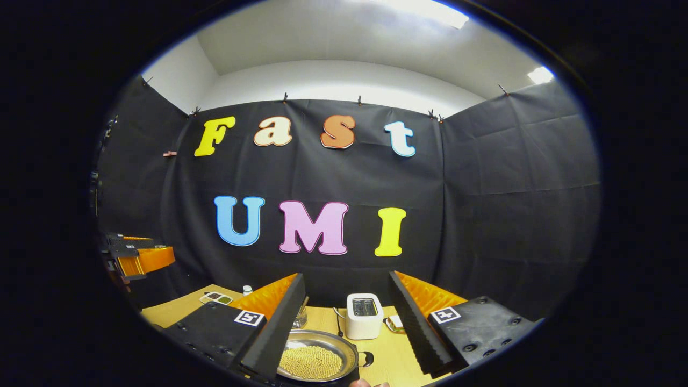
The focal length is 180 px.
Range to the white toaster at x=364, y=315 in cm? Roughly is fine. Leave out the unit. 44
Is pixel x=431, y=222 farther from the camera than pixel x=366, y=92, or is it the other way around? pixel x=366, y=92
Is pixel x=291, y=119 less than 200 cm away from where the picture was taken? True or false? True.
